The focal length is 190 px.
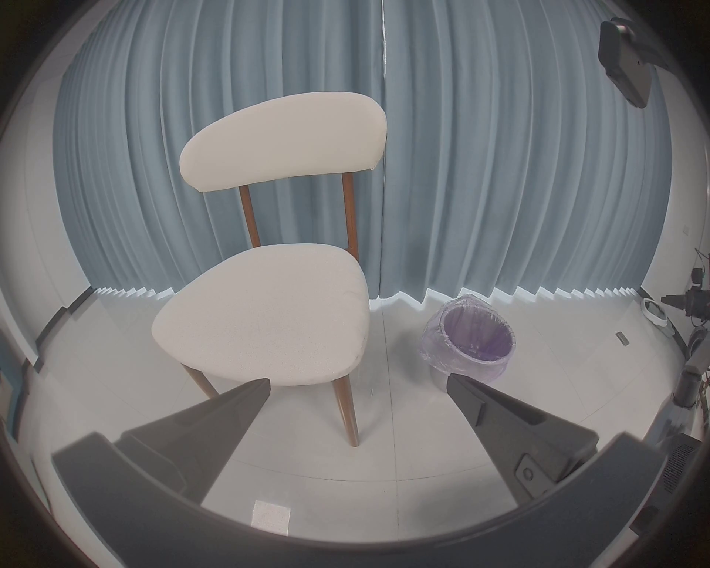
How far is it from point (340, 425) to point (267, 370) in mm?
422

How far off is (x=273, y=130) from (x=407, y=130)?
18.74 inches

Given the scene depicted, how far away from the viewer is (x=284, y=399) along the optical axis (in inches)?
21.72

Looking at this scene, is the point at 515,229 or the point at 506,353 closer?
the point at 506,353

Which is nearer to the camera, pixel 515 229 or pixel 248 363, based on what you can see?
pixel 248 363

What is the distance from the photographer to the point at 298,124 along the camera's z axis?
30.4cm

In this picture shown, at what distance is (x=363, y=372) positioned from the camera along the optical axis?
63.5 centimetres

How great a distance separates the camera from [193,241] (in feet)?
2.44

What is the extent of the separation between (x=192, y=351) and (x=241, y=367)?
92 millimetres

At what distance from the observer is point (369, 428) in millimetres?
473

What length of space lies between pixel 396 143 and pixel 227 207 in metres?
0.69

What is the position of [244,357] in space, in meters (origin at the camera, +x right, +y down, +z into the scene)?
(-0.143, 0.095, 0.217)

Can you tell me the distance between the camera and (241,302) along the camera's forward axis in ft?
0.97

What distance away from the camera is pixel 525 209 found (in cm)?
66.7

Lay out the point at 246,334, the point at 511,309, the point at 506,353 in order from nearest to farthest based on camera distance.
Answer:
the point at 246,334
the point at 506,353
the point at 511,309

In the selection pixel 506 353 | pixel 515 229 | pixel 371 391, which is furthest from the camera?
pixel 515 229

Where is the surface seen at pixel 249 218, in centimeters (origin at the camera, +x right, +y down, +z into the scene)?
(-30.6, -18.9, 49.7)

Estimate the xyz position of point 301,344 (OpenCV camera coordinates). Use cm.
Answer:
(-6.9, 7.8, 23.3)

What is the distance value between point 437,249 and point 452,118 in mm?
571

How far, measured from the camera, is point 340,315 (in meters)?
0.27

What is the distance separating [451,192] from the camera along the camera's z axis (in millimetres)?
692

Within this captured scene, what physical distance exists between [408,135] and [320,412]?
38.04 inches

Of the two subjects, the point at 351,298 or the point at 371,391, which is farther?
the point at 371,391
